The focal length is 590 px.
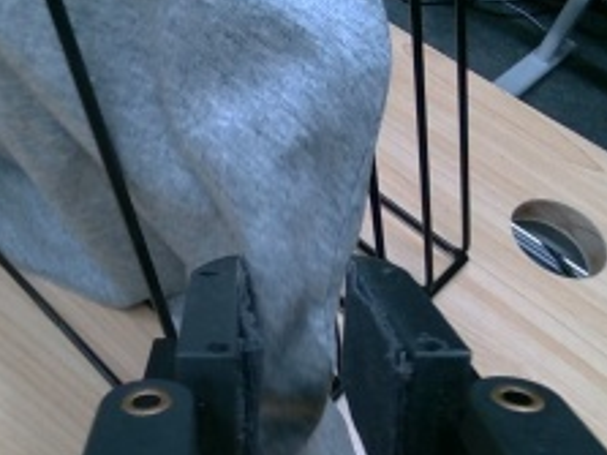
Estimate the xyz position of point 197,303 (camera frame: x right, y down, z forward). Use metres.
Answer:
(-0.016, 0.011, 0.087)

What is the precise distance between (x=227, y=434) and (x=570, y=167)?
0.323m

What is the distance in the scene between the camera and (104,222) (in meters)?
0.198

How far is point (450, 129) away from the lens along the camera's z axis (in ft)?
1.139

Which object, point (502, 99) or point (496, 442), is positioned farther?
point (502, 99)

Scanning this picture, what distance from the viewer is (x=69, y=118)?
157 mm

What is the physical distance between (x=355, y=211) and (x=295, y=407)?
41mm

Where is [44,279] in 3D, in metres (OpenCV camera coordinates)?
(-0.107, 0.021, 0.235)

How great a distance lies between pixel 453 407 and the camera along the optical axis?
0.076m

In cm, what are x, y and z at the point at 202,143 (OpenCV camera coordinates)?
(-2.3, -1.9, 13.4)

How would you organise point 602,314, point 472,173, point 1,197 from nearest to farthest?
point 1,197 → point 602,314 → point 472,173

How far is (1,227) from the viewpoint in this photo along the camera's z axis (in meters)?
0.239

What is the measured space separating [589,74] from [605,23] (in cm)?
29.5

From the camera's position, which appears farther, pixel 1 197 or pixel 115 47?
pixel 1 197

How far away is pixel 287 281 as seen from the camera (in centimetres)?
10.8

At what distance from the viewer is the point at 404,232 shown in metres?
0.292

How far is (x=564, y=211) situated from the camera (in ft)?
1.085

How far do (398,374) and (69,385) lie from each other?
0.561 feet

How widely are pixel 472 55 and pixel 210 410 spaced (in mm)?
1633

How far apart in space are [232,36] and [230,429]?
0.292ft

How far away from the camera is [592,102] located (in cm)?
155.1

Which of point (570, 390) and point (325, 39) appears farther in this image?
point (570, 390)

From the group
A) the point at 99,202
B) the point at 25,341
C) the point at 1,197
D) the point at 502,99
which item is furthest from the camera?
the point at 502,99
